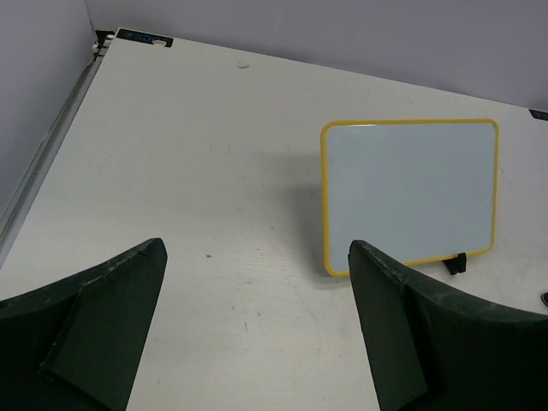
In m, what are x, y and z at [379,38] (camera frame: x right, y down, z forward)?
(0.237, -0.361, 0.704)

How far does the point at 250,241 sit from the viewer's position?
49.7cm

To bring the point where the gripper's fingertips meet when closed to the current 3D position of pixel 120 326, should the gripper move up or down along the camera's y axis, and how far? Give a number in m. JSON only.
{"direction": "down", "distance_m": 0.021}

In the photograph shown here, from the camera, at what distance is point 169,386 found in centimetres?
38.1

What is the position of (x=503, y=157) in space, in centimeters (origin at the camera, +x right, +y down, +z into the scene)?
(50.6, -10.9, 71.1)

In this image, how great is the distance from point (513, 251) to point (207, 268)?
1.724 feet

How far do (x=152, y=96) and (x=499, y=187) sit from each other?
691mm

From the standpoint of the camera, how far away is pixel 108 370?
99mm

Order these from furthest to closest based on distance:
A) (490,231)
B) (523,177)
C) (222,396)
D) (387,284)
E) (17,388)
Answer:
(523,177), (490,231), (222,396), (387,284), (17,388)

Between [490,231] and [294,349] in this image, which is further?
[490,231]

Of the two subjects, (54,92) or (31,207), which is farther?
(54,92)

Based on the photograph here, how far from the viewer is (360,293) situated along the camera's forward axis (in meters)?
0.132

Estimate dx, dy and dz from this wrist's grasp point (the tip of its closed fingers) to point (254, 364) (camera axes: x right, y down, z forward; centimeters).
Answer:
(-1.0, 17.4, 26.1)

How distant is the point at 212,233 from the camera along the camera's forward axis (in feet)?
1.613

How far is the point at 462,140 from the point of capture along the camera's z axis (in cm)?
49.7

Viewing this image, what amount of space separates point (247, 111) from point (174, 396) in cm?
47.8

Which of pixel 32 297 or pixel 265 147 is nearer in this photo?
pixel 32 297

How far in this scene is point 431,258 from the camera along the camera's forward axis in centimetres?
50.6

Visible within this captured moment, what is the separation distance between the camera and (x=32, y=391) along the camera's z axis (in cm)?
7.1

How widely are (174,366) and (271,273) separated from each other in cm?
17.0

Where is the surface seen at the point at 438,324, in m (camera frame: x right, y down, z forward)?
(0.037, 0.025, 0.071)

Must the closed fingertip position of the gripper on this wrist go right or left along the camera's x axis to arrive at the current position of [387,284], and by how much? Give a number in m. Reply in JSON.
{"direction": "right", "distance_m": 0.042}

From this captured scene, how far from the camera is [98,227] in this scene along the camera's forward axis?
1.522ft

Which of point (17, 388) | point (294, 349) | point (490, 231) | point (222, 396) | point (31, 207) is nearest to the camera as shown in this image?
point (17, 388)

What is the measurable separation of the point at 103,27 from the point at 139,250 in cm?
76.3

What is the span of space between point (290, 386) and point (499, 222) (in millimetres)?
488

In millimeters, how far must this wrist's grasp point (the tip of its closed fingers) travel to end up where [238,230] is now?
355
